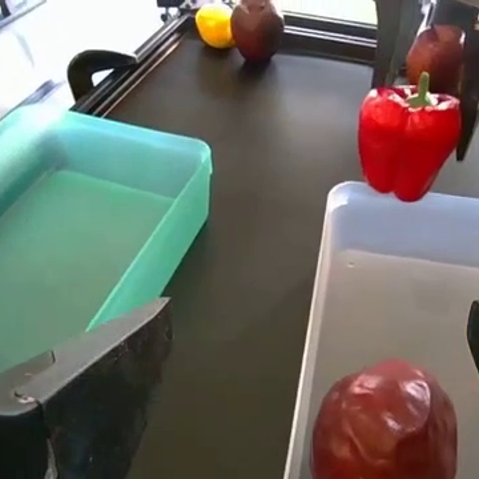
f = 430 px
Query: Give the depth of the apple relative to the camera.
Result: 7.7 in
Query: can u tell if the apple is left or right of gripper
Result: right
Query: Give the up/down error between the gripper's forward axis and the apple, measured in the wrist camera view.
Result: down by 3.4 in
